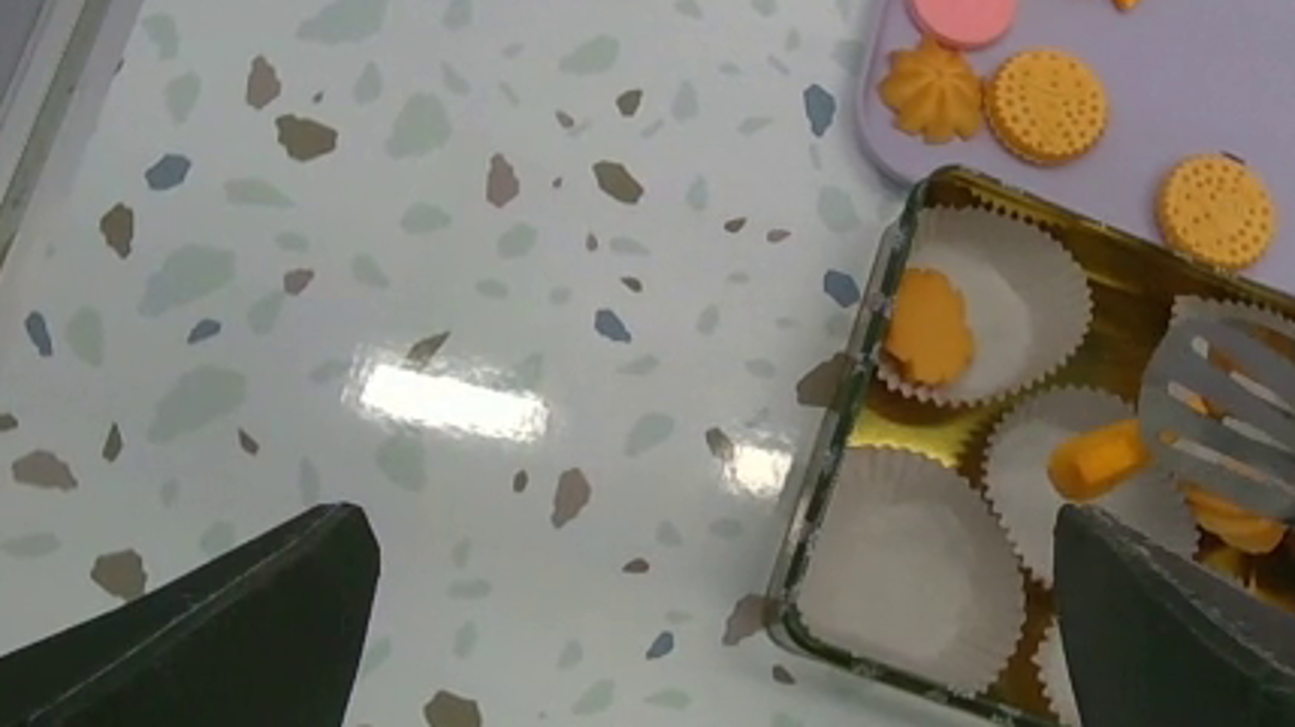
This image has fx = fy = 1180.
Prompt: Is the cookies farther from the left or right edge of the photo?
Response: left

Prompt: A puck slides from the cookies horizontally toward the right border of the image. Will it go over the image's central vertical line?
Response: no

